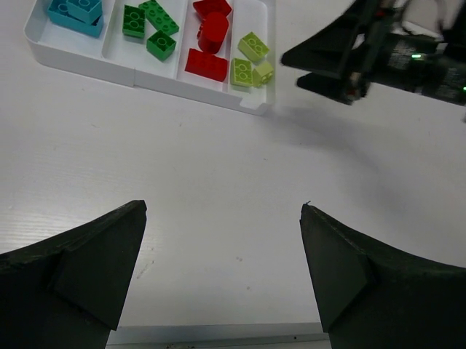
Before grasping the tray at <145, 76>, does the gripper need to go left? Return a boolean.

True

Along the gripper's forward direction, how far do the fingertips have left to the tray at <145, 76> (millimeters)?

Counting only the direction the gripper points, the tray at <145, 76> is ahead of the jaw tips by 277 mm.

